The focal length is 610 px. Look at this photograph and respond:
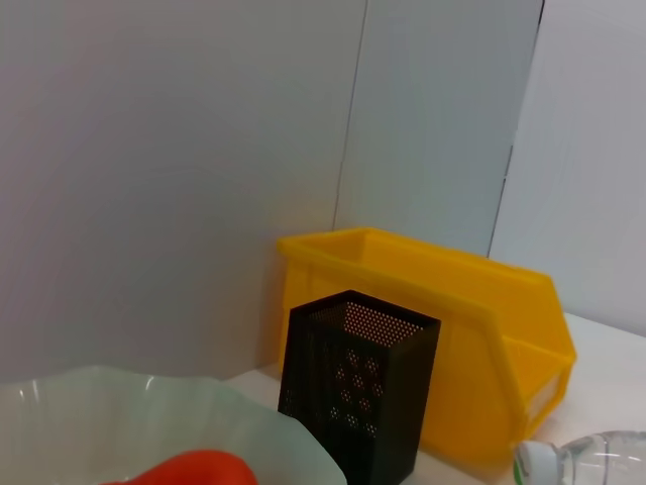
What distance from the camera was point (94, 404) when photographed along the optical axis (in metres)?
0.367

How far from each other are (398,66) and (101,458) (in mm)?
430

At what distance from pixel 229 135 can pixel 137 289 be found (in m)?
0.127

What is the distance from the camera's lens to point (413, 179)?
2.222ft

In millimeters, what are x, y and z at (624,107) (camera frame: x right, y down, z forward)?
(397, -176, 799)

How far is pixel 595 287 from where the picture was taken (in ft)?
2.757

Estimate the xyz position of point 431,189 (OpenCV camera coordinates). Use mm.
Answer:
(135, -64, 716)

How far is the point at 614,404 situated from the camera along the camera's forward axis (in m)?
0.577

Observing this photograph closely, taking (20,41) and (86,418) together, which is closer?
(20,41)

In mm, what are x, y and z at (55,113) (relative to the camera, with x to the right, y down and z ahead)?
(-143, -72, 341)

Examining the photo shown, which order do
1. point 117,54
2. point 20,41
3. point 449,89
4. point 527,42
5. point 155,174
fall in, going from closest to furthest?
point 20,41 < point 117,54 < point 155,174 < point 449,89 < point 527,42

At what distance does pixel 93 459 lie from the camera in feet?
1.180

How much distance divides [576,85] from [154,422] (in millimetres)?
709

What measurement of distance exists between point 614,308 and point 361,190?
44.4 cm

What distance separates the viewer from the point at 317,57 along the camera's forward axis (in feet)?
1.639

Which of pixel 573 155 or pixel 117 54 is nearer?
pixel 117 54

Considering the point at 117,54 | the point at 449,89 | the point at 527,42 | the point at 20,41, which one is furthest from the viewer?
the point at 527,42

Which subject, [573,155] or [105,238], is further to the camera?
[573,155]

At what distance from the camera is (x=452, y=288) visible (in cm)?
56.0

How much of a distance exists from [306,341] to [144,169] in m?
0.151

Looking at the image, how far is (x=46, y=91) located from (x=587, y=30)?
0.720 m

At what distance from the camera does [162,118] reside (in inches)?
15.59

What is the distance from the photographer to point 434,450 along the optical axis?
0.455 m
